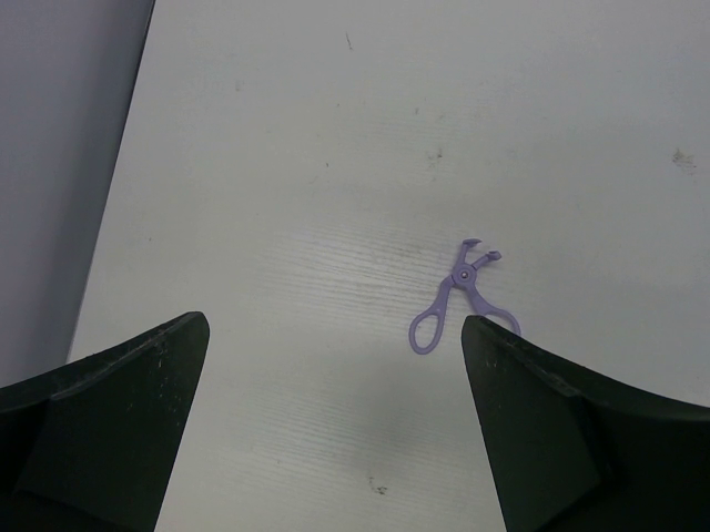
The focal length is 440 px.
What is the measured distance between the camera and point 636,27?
359 millimetres

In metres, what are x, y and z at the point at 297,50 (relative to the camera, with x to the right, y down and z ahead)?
(-0.047, -0.201, 0.388)

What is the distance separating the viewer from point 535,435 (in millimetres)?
92

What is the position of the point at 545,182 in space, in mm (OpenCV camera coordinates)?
(159, -74, 351)

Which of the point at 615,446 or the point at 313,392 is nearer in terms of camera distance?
the point at 615,446

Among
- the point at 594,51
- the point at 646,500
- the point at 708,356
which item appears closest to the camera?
the point at 646,500

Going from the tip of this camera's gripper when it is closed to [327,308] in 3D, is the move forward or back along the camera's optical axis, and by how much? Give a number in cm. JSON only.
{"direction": "forward", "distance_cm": 20.7}

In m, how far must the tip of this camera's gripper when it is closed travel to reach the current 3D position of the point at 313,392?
0.216

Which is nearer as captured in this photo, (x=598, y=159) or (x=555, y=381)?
(x=555, y=381)

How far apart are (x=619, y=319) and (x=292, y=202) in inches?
10.94

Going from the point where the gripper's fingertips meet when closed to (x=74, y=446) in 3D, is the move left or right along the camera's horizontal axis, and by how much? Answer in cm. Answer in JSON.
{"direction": "left", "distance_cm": 4.5}

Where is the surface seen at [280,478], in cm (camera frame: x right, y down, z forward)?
(-5.6, 16.3, 34.3)

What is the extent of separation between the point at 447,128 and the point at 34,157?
345 millimetres

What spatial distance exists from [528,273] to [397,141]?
153mm

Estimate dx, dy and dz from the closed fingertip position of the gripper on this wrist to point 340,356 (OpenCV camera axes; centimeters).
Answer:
(-0.3, 5.0, 20.1)

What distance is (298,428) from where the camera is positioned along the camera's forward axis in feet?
1.137

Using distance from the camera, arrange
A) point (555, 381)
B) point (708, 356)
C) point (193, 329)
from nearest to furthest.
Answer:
point (555, 381) < point (193, 329) < point (708, 356)

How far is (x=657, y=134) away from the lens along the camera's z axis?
34.6 centimetres

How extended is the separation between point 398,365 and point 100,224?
0.308 m

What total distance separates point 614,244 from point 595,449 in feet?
1.056

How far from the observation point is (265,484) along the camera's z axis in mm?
344

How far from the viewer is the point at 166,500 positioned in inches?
13.79

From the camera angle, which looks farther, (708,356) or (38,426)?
(708,356)

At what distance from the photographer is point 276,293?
0.362m

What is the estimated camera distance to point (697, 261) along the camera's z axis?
332 mm

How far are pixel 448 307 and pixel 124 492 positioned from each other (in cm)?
28.2

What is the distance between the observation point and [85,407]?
8.2cm
